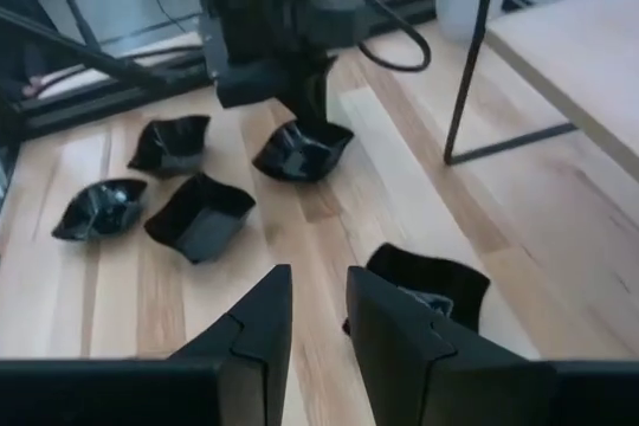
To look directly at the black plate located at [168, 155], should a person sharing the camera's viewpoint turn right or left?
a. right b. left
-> b
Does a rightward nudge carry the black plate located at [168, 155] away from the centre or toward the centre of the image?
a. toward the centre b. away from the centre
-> a
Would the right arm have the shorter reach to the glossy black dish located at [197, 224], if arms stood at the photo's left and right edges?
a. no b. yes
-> a
